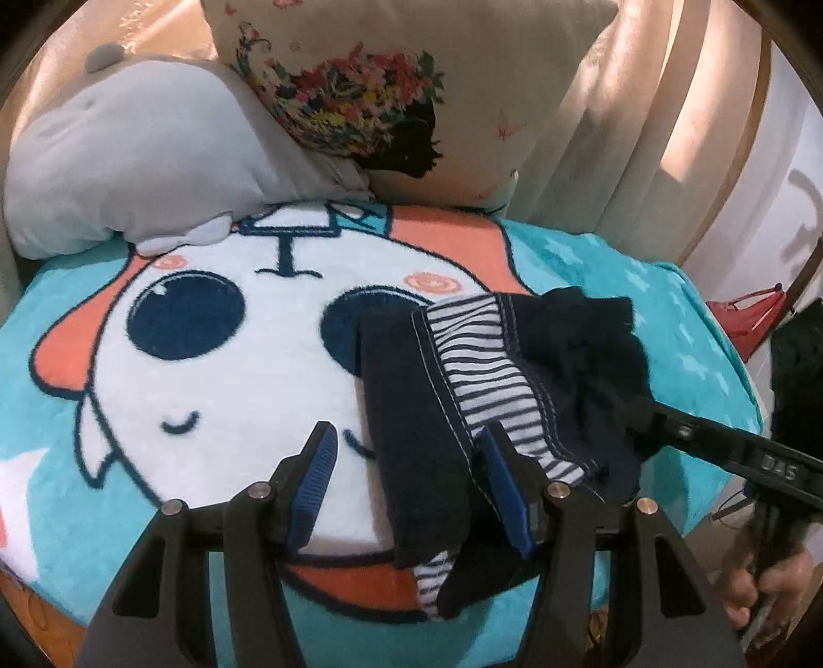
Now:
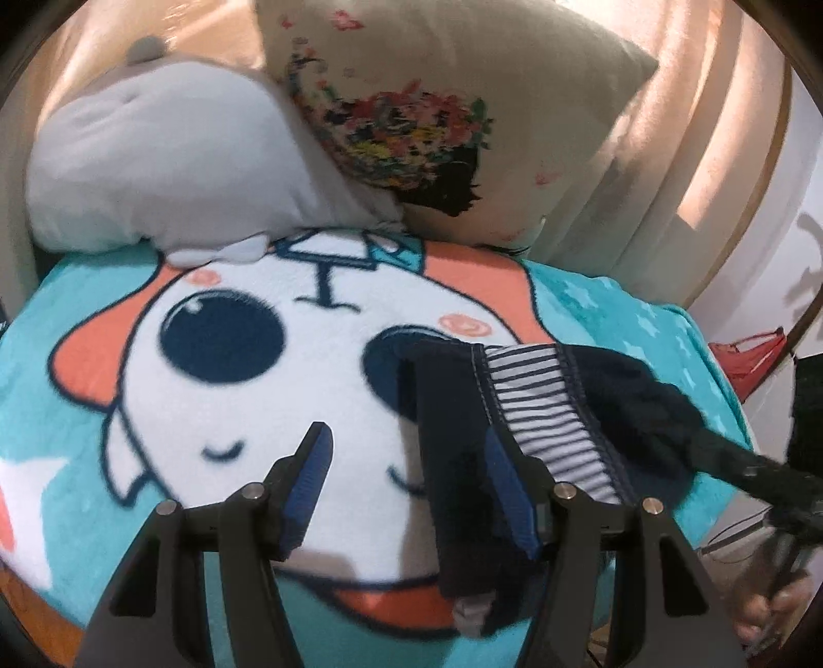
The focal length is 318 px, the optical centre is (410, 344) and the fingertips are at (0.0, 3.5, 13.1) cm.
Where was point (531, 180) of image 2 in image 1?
[493, 133]
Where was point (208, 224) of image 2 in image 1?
[172, 211]
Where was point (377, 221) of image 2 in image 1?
[342, 190]
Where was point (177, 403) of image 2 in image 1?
[141, 382]
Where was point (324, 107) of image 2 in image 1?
[274, 83]
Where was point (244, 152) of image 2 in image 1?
[202, 138]
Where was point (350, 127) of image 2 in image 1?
[301, 99]
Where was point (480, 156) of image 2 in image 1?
[435, 112]
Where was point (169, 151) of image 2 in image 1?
[130, 147]
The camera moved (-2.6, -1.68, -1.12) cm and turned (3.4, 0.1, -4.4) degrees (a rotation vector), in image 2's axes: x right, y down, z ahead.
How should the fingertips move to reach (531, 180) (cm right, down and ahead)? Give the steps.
In image 1: (493, 133)
Lens distortion: significant, but it mostly cancels in the depth
Corrected for the turn = (493, 133) rotated by (-3.4, -0.1, 4.4) degrees = (504, 166)
Shift in x = 504 - 531 = -27 px
Pixels from centre = 504 - 410 = 94 px
Depth = (focal length * move right - pixels from centre * move ahead) / shift = (318 * (-2.6) - 94 * (-1.12)) / (-27) = (-826.8 - (-105.28)) / (-27) = -721.52 / (-27) = 26.7 cm
Right of the camera: about 12.0 cm
Down from the camera: about -16.2 cm
Offset = (right, down, depth) - fingertips = (12.0, -16.2, 26.7) - (0.0, 3.5, 13.1) = (12.0, -19.7, 13.6) cm
If I closed now, would that point be between the fingertips? no
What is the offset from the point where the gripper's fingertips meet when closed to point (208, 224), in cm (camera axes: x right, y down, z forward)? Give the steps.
In image 1: (172, 211)
Lens distortion: too large to triangulate
Depth by eye: about 22.0 cm
Right of the camera: about -17.5 cm
Down from the camera: about -10.4 cm
Offset = (right, down, depth) - fingertips = (-17.5, -10.4, 22.0) - (0.0, 3.5, 13.1) = (-17.5, -13.9, 8.9) cm
If I closed now, would that point be between the fingertips? no
